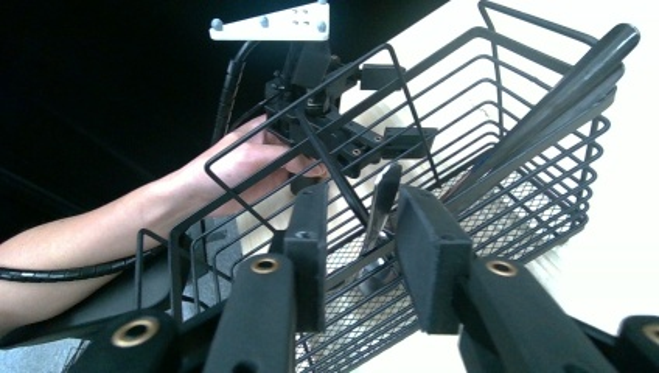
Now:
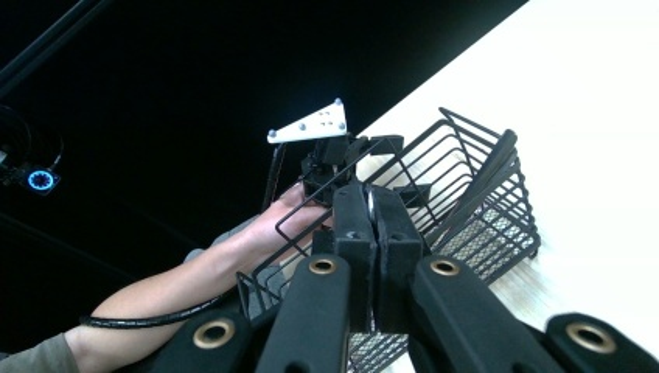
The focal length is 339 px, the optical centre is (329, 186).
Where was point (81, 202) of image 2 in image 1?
[27, 121]
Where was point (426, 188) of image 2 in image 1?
[432, 135]
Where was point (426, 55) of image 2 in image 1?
out of view
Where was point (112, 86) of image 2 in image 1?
out of view
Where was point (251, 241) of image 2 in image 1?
[189, 184]
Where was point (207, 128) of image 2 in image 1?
[177, 49]
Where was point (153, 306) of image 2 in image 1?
[61, 256]
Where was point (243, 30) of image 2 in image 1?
out of view
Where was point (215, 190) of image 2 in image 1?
[185, 123]
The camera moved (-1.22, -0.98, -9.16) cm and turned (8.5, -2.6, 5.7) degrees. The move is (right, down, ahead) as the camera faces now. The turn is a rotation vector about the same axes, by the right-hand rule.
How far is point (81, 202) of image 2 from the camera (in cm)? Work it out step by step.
In image 1: (27, 121)
Lens distortion: small
Corrected for the turn = (27, 121) rotated by (-8.5, 2.6, -5.7) degrees = (54, 201)
Disparity in x = 54 − 81 = -27 px
Pixels from centre = 54 − 329 = -275 px
Depth = (focal length × move right − pixels from centre × move ahead) / disparity = (339 × (-1.22) − (-275) × (-9.16)) / (-27) = (-413.58 − 2519) / (-27) = -2932.58 / (-27) = 108.6 cm
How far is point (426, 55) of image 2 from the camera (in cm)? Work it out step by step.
In image 1: out of view, so can't triangulate
Depth by eye ≈ 111.1 cm
